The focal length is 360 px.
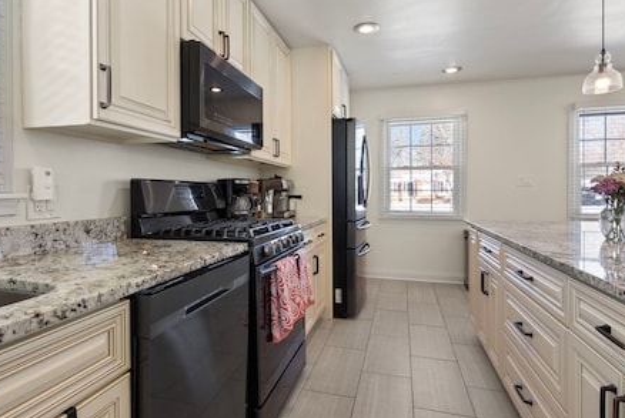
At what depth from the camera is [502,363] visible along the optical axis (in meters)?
1.94

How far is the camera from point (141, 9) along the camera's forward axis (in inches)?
53.7

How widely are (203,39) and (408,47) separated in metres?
2.21

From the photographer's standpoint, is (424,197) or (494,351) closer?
(494,351)

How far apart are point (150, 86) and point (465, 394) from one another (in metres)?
2.22

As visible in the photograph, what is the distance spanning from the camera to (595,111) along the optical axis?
13.5 feet

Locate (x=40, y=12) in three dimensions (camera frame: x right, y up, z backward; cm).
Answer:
(-95, 69, -120)

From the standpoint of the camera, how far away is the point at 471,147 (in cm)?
438

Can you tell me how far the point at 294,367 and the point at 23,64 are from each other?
182 cm

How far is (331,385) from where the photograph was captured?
207 centimetres

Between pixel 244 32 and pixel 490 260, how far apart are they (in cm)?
209

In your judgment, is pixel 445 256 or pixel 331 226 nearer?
pixel 331 226

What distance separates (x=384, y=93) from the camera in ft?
15.1

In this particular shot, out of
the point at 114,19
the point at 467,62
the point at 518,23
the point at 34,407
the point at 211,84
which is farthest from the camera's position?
the point at 467,62

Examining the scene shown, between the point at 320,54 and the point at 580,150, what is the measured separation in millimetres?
3228

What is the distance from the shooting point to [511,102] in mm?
4279

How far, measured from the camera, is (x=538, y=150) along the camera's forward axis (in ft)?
13.9

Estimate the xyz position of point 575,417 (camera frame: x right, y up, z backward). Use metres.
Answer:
(0.82, -0.65, -1.15)

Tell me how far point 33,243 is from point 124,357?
0.69 metres

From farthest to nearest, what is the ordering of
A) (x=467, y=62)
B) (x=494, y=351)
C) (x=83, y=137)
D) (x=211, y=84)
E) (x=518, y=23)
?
(x=467, y=62)
(x=518, y=23)
(x=494, y=351)
(x=211, y=84)
(x=83, y=137)

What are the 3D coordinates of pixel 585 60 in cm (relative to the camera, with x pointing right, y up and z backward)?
(276, 151, -369)

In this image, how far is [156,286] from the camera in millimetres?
932

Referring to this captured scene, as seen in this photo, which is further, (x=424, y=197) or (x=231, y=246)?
(x=424, y=197)
